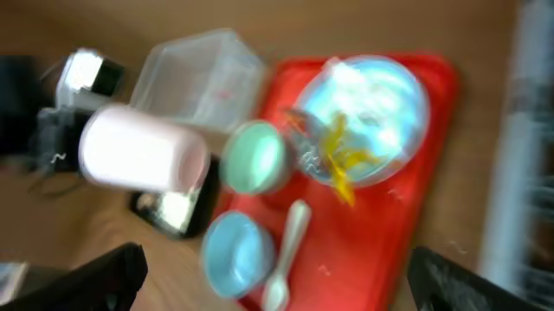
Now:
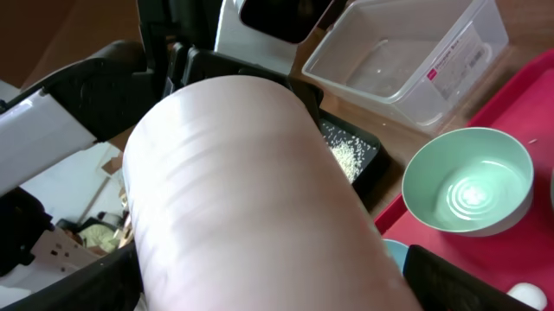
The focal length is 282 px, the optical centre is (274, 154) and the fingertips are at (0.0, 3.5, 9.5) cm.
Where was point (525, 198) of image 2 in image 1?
[283, 155]
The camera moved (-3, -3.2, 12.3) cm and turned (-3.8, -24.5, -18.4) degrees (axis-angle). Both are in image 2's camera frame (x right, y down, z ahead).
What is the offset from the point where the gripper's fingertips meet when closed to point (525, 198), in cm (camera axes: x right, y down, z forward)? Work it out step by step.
Same point in image 1: (283, 155)
Lens distortion: small
With the camera's turn undone = (283, 155) rotated by (3.8, 24.5, 18.4) degrees = (414, 159)
Disparity in x = 414 − 525 = -111 px
Pixels from centre = 414 − 274 = 140 px
Depth = (focal length × move right − pixels from centre × move ahead) ÷ disparity = (282 × (-3) − 140 × 12.3) ÷ (-111) = (-846 − 1722) ÷ (-111) = -2568 ÷ (-111) = 23.1 cm
Right of the camera ≈ 20.8 cm
Down from the camera ≈ 3.6 cm
From the fingertips = (right, down, depth) − fingertips = (20.8, 3.6, 23.1) − (0.0, 3.5, 9.5) = (20.8, 0.1, 13.6) cm
Would closing now pinch that exact spot? no
